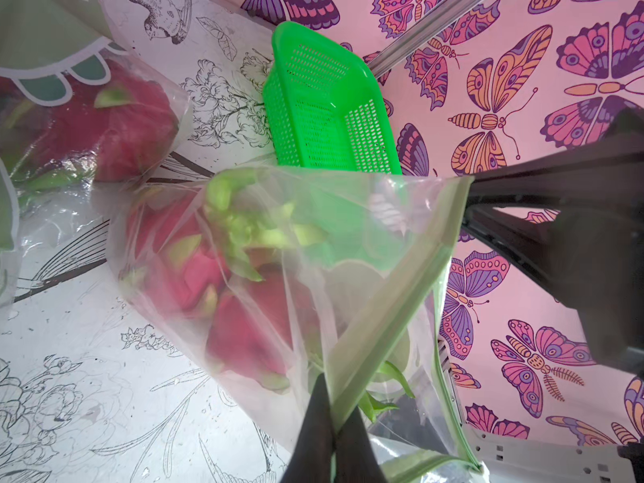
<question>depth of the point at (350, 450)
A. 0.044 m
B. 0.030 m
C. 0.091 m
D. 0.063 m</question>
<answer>D</answer>
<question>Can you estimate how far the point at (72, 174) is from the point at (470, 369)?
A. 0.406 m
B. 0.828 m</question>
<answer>B</answer>
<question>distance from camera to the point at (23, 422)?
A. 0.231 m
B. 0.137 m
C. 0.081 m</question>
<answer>A</answer>
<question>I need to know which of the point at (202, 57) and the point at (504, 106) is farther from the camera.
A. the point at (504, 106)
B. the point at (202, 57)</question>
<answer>A</answer>
